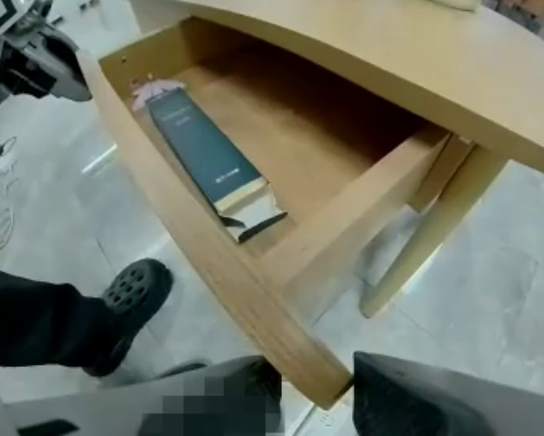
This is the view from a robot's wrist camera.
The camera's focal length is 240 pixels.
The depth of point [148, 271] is 497 millimeters.
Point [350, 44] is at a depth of 123 millimeters.
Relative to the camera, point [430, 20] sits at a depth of 162 millimeters.
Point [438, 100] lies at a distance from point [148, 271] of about 554 millimeters.
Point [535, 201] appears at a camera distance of 535 millimeters.
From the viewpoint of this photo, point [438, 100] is 96 millimeters away.
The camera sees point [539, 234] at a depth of 479 millimeters.
